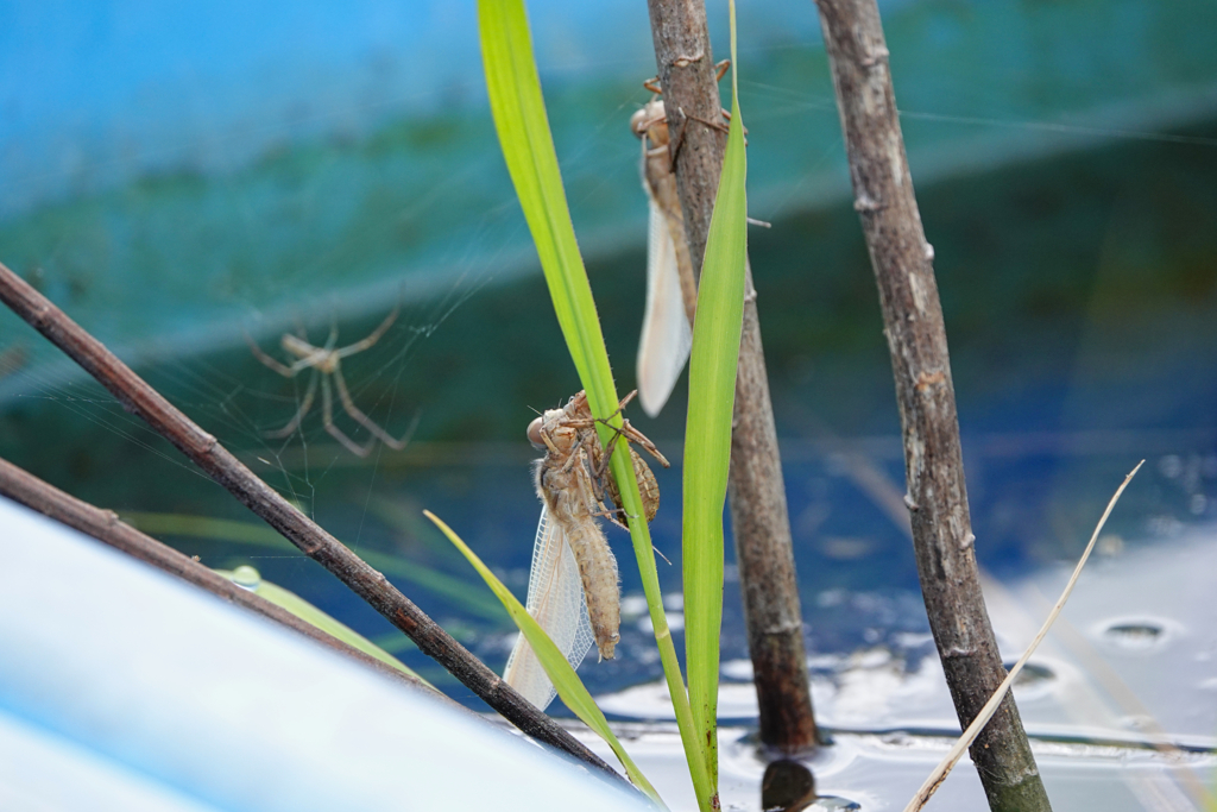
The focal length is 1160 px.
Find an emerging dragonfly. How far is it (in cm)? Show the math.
Location: (663, 258)
Edge pixels: (656, 81), (659, 411)
Size in the image = √((659 - 656)² + (411 - 81)²) = 330 px
True size ≈ 4.0 cm
Distance from the camera = focal length · true size / size in the image = 1160 · 4.0 / 330 = 14.1 cm
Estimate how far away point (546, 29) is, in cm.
20.4
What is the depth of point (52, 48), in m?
0.19
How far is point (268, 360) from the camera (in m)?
0.20
